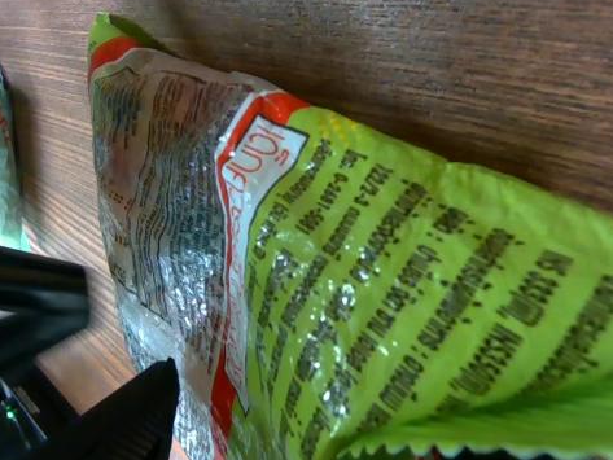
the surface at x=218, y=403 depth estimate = 9.7 cm
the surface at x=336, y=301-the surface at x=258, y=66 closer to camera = the surface at x=336, y=301
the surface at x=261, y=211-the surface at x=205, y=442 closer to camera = the surface at x=261, y=211
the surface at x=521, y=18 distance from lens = 6.3 cm
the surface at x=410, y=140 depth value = 8.1 cm
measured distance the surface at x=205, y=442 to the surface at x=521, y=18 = 11.2 cm
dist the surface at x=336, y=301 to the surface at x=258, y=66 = 6.1 cm
